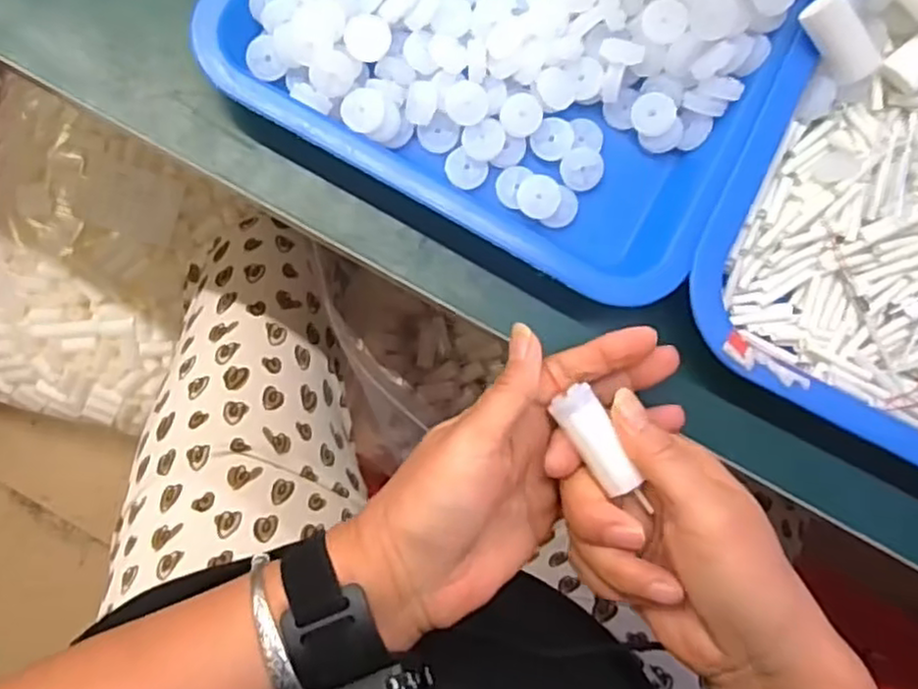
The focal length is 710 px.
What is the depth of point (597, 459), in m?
0.298
